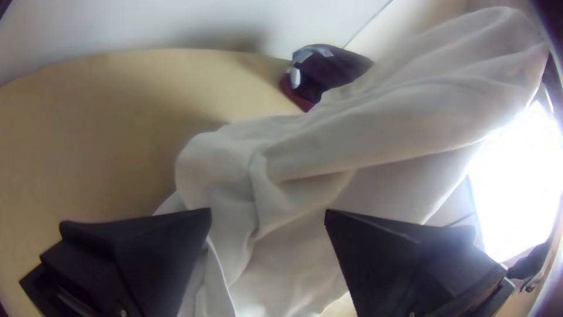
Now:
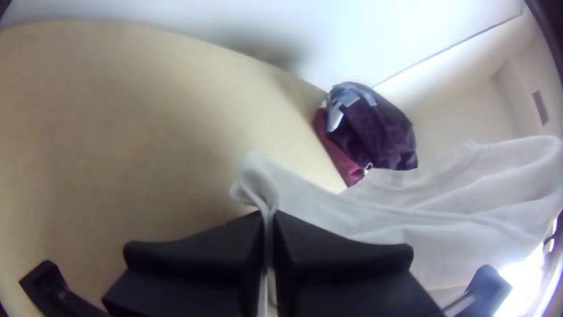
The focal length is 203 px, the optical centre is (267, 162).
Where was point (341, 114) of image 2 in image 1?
[297, 70]
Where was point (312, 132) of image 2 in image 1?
[280, 93]
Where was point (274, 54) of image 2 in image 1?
[238, 43]
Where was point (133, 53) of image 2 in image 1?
[120, 71]
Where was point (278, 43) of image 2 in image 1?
[237, 33]
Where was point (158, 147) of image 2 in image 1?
[151, 124]
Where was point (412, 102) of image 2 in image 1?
[390, 52]
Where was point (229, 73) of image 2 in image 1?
[195, 65]
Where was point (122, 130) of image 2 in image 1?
[125, 119]
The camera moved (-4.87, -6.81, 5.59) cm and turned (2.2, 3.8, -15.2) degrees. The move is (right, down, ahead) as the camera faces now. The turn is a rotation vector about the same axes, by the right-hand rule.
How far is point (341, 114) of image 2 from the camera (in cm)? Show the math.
Same point in image 1: (297, 70)
Lens distortion: too large to triangulate
Depth by eye ≈ 33.0 cm
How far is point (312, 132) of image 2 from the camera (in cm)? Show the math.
Same point in image 1: (280, 93)
Lens distortion: small
With the camera's turn undone = (280, 93) rotated by (-2.2, -3.8, 15.2) degrees = (283, 106)
Disparity in x = 283 - 312 = -29 px
Pixels from centre = 283 - 267 = 16 px
Depth = (focal length × move right - pixels from centre × move ahead) / disparity = (203 × (-4.87) - 16 × 5.59) / (-29) = (-988.61 - 89.44) / (-29) = -1078.05 / (-29) = 37.2 cm
